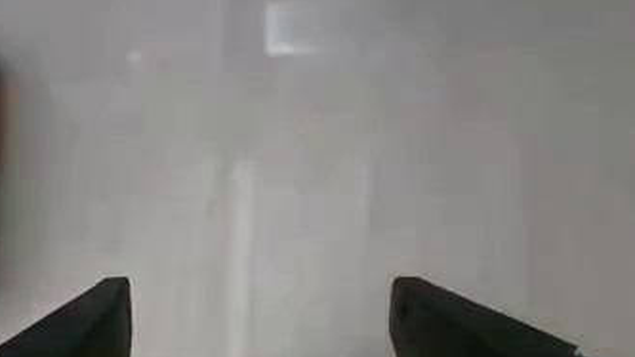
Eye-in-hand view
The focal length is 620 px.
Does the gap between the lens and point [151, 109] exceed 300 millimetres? yes
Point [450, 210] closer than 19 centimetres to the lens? no
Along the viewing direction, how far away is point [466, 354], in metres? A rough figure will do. 0.09 metres
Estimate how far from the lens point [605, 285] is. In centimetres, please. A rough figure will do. 32 centimetres
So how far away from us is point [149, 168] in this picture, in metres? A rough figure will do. 0.35 metres
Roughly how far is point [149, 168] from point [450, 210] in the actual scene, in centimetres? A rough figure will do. 17 centimetres
